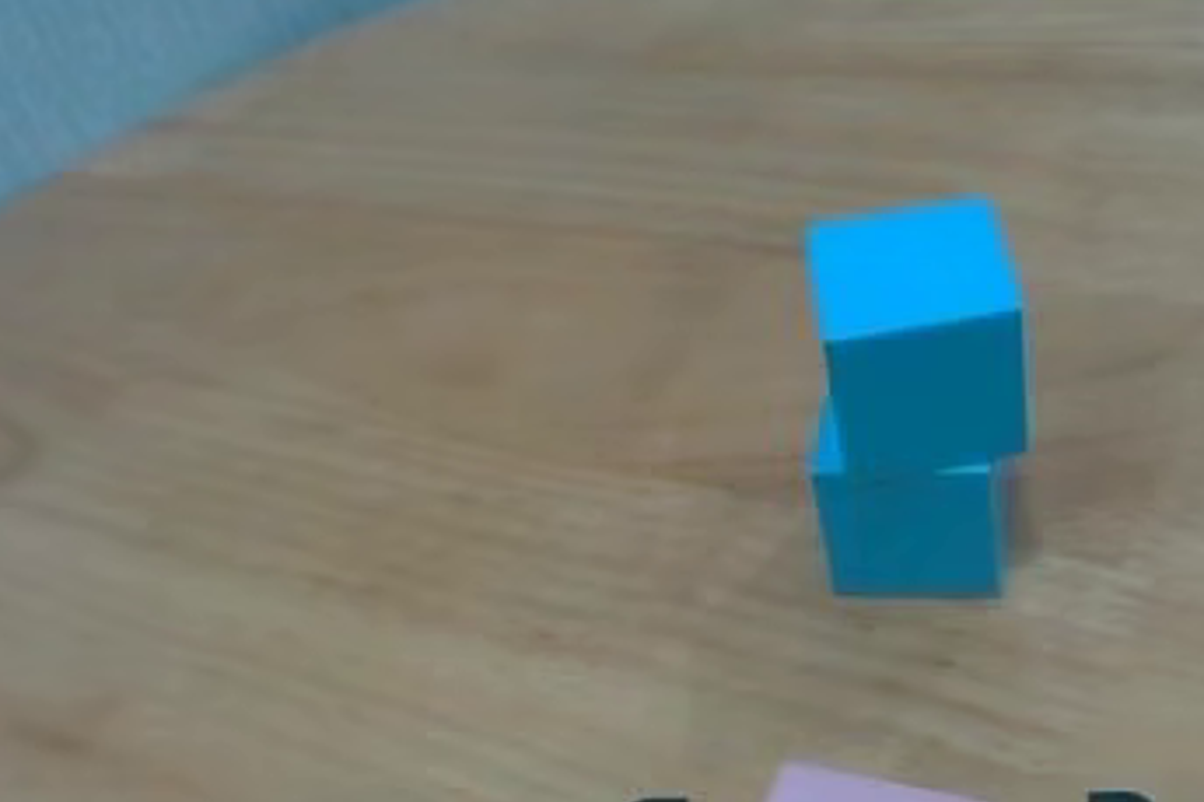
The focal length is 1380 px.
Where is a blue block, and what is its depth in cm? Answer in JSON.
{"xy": [915, 295], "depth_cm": 20.2}
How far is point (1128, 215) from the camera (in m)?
0.31
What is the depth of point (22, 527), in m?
0.29
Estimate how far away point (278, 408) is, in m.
0.31
